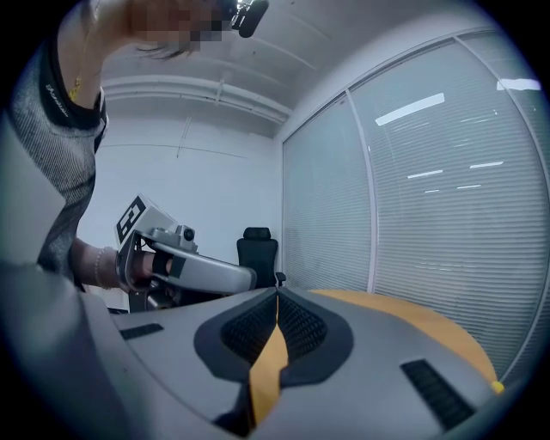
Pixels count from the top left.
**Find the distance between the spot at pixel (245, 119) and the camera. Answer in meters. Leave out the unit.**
1.73

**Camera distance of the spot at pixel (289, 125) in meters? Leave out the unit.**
1.56

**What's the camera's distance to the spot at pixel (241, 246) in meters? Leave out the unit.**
1.58

